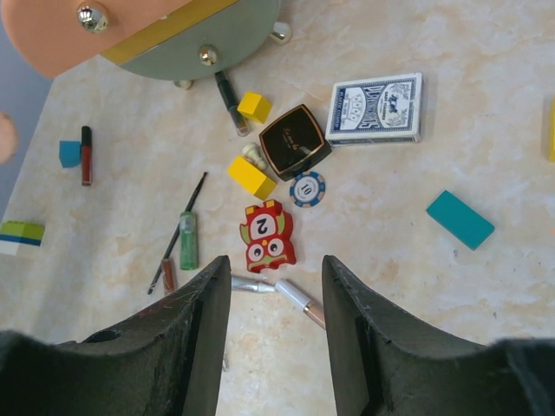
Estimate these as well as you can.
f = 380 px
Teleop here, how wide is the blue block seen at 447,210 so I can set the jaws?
approximately 2.5 centimetres

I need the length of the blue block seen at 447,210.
approximately 5.0 centimetres

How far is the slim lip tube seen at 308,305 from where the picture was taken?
approximately 35.3 centimetres

